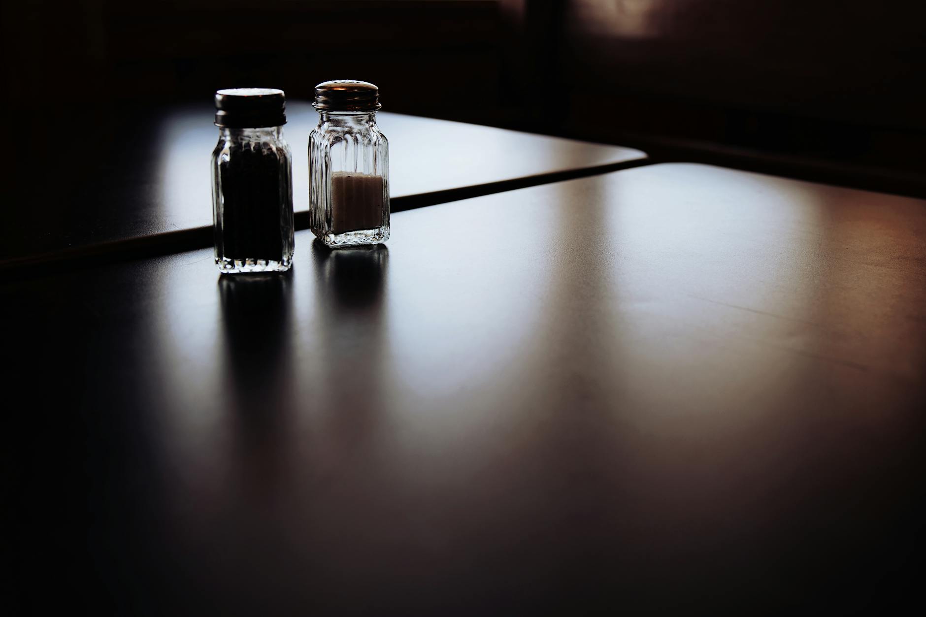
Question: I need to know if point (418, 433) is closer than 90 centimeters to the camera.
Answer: yes

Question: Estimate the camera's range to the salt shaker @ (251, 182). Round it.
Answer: It's roughly 76 centimeters from the lens.

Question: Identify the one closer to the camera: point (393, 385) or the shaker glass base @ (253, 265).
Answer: Point (393, 385).

